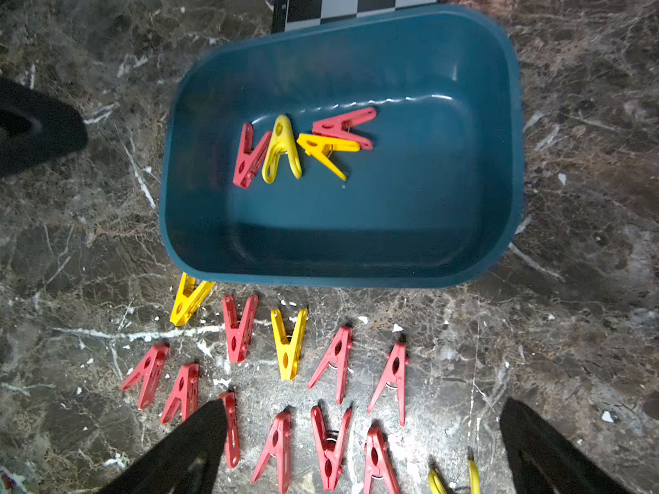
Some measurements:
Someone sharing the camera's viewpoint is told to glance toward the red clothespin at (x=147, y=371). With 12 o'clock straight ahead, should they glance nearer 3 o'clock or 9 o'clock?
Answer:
9 o'clock.
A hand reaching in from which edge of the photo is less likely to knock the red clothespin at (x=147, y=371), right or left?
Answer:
Right.
